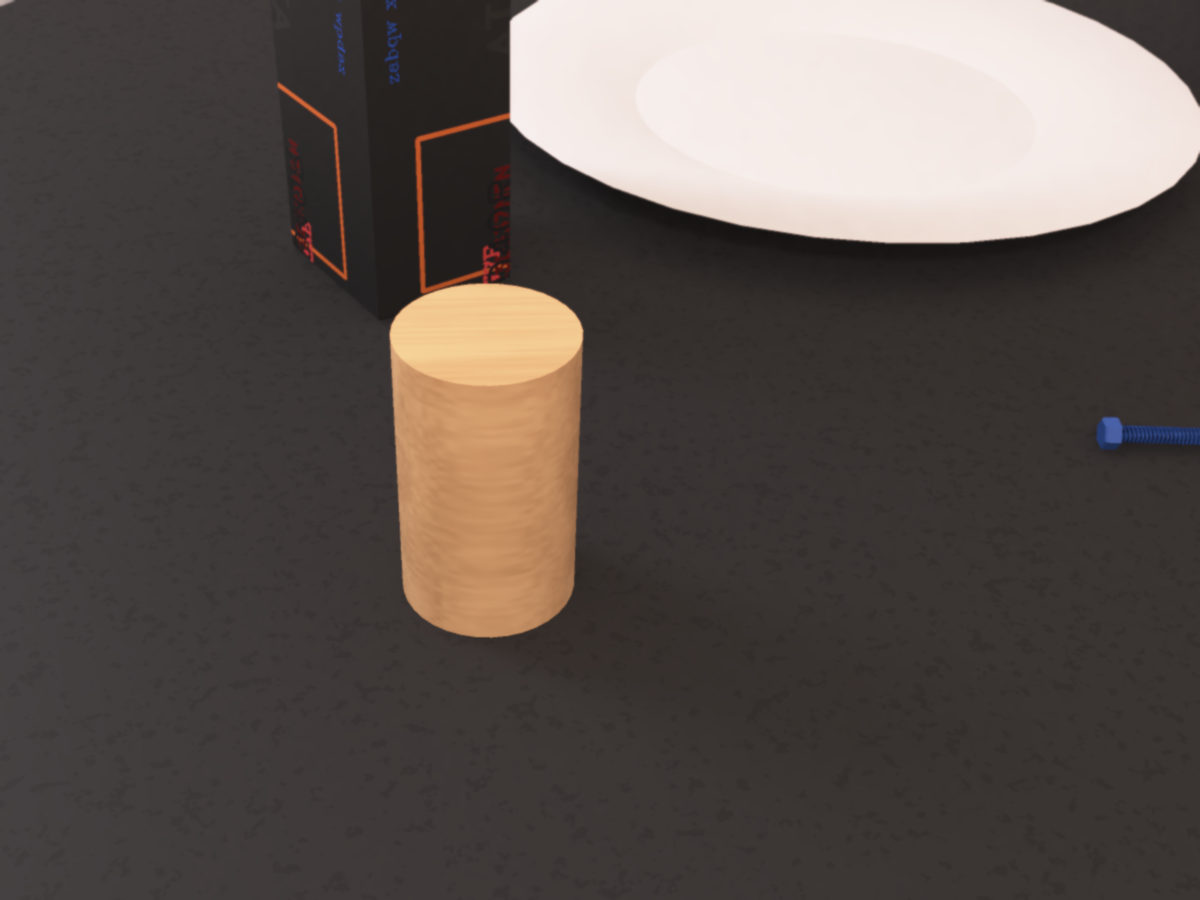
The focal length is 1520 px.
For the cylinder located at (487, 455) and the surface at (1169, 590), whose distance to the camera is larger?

The surface at (1169, 590).

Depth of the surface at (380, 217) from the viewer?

Around 35.8 cm.

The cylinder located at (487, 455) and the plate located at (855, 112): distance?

Around 26.3 cm.

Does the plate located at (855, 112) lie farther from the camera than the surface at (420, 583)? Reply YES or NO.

YES.

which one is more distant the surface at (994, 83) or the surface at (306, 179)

The surface at (994, 83).

